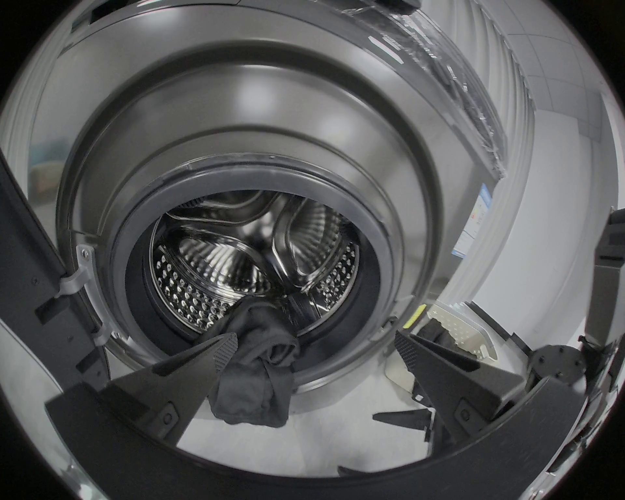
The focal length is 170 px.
how far away is the garment seen at (x=257, y=370) from the point at (x=170, y=282)
A rough figure will do. Reply in plain English.
approx 30 centimeters

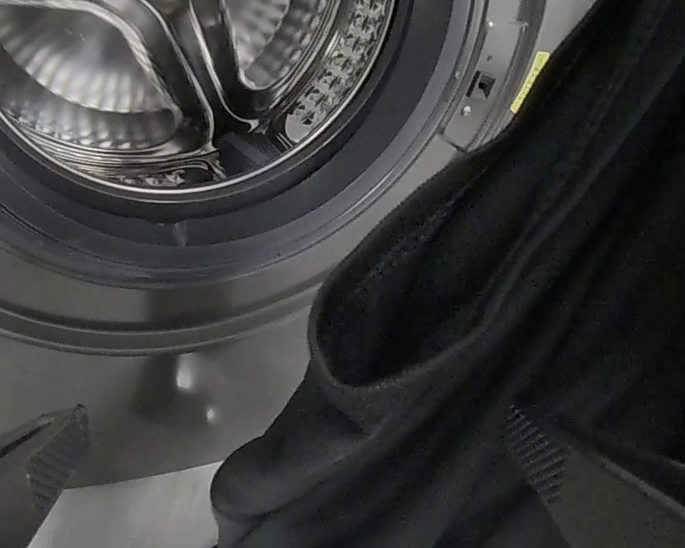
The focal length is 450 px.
how far away is the point at (x=536, y=55) from the point at (x=66, y=525)
A rough figure will do. Reply in plain English.
approx 59 centimeters

